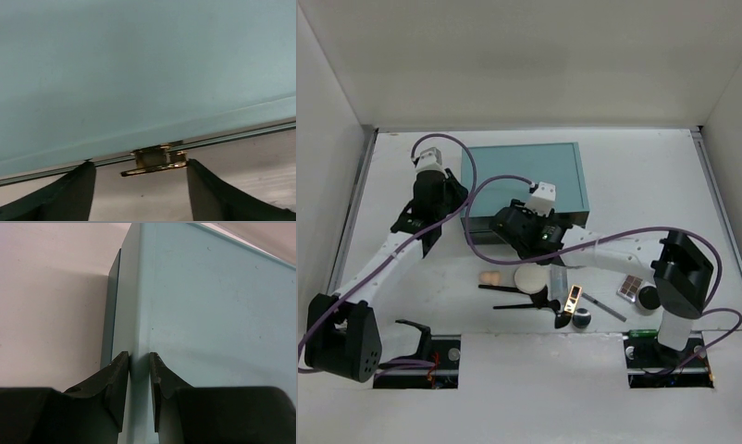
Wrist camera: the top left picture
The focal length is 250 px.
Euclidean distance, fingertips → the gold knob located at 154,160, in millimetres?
Roughly 14mm.
